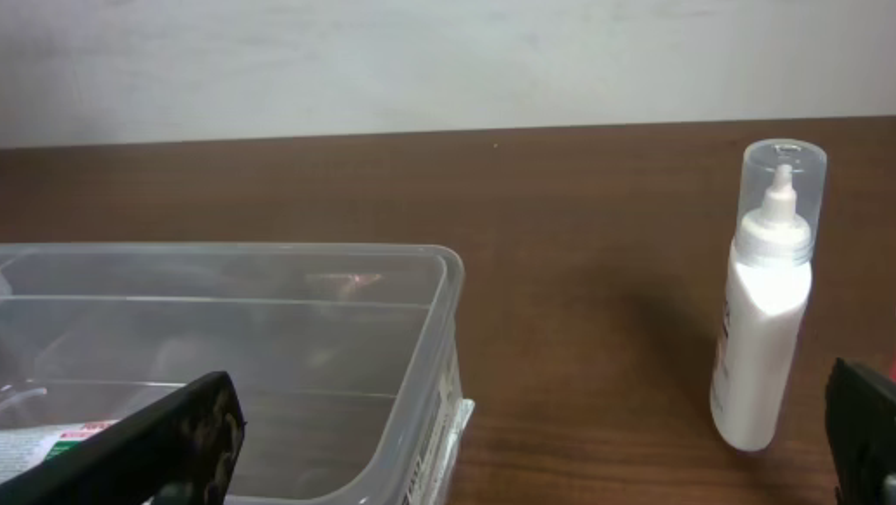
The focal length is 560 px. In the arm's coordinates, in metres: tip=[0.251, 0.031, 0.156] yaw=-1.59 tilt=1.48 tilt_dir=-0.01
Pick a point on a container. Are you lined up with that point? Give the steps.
Container: pixel (101, 321)
Going straight down, the gripper lands: below the image
Error right in the image ≈ -0.253 m
Error up in the image ≈ 0.180 m
Image right, in the arm's axes = (cos(yaw), sin(yaw)) = (cos(-1.59), sin(-1.59)) = (-0.019, -1.000)
Image up, in the arm's axes = (-sin(yaw), cos(yaw)) = (1.000, -0.019)
Move = error right × image right + error up × image up = -0.253 × (-0.019, -1.000) + 0.180 × (1.000, -0.019) = (0.185, 0.250) m
New position = tip + move = (0.251, 0.031) + (0.185, 0.250) = (0.436, 0.281) m
Length of the move = √(0.185² + 0.250²) = 0.311 m
Lined up (within 0.02 m)? 0.311 ≥ 0.02, so no
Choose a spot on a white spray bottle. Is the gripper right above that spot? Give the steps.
White spray bottle: pixel (782, 269)
Going straight down, the gripper lands: below the image
Error right in the image ≈ 0.101 m
Error up in the image ≈ 0.113 m
Image right, in the arm's axes = (cos(yaw), sin(yaw)) = (cos(-1.59), sin(-1.59)) = (-0.019, -1.000)
Image up, in the arm's axes = (-sin(yaw), cos(yaw)) = (1.000, -0.019)
Move = error right × image right + error up × image up = 0.101 × (-0.019, -1.000) + 0.113 × (1.000, -0.019) = (0.111, -0.103) m
New position = tip + move = (0.251, 0.031) + (0.111, -0.103) = (0.362, -0.072) m
Length of the move = √(0.111² + (-0.103)²) = 0.151 m
Lined up (within 0.02 m)? 0.151 ≥ 0.02, so no
